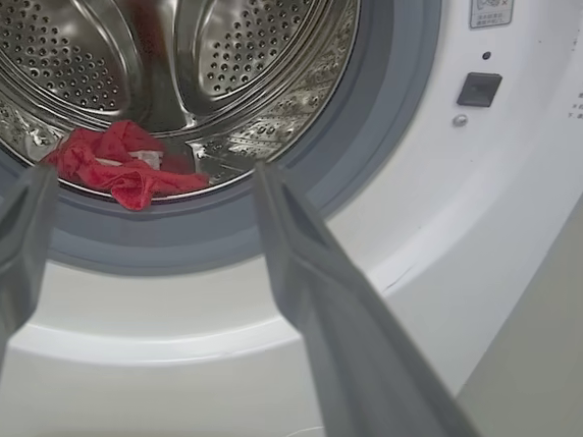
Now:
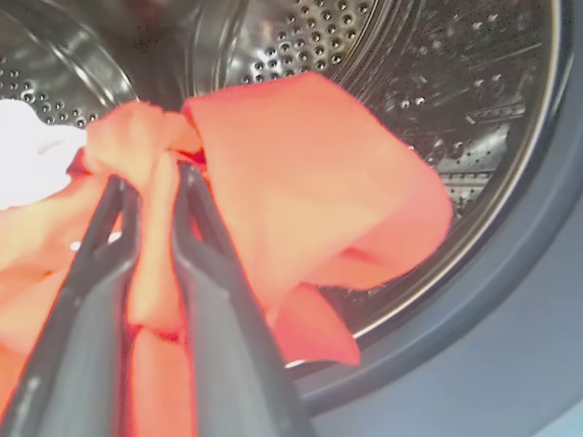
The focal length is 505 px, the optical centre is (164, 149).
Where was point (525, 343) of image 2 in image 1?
[337, 127]
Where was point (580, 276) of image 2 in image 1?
[360, 79]
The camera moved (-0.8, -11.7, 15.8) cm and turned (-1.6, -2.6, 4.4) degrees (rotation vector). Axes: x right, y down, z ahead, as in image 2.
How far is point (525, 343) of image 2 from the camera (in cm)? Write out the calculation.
In image 1: (337, 127)
Lens distortion: too large to triangulate
Depth by eye ≈ 20.4 cm
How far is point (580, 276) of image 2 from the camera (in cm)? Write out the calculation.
In image 1: (360, 79)
Lens distortion: too large to triangulate
Depth by eye ≈ 18.3 cm
